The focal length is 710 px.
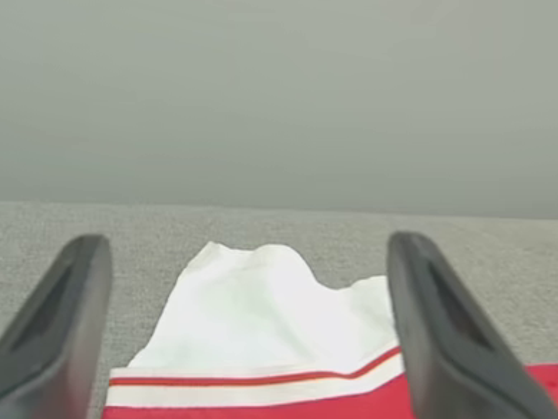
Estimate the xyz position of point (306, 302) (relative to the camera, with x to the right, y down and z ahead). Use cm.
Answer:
(1.3, 4.7, 36.0)

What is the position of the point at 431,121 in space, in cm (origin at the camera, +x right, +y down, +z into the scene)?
(15.0, -8.9, 71.2)

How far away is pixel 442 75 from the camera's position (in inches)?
27.09

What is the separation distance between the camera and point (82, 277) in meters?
0.09

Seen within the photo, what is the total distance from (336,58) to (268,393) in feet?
1.40

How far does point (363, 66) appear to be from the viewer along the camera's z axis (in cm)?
67.1

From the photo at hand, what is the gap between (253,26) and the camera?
63.5cm

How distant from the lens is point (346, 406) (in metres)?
0.31

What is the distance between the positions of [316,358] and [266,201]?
411mm

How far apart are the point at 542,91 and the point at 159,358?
0.54 meters

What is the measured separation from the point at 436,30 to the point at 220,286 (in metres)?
0.40

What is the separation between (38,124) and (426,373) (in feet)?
2.05

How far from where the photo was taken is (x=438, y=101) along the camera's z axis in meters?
0.70

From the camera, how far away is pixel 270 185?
720 mm

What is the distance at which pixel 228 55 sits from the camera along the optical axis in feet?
2.12

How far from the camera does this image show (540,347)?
0.38 metres

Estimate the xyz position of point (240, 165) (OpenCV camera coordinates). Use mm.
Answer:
(-40, -45, 705)

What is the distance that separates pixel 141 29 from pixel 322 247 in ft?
0.96
